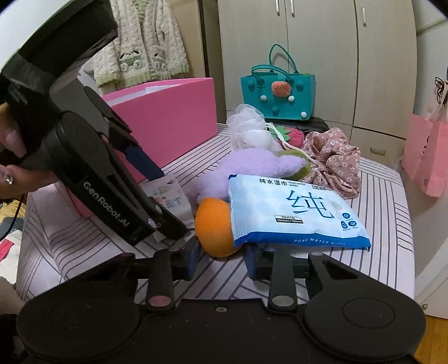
**Question:** Set the gripper width for the orange egg-shaped sponge near <214, 230>: how wide is it, in cm? Digits only.
**Answer:** 2.6

**Question:** How far away from the viewer does the small pack near <167, 199> sit, in cm? Digits only.
**Answer:** 19.5

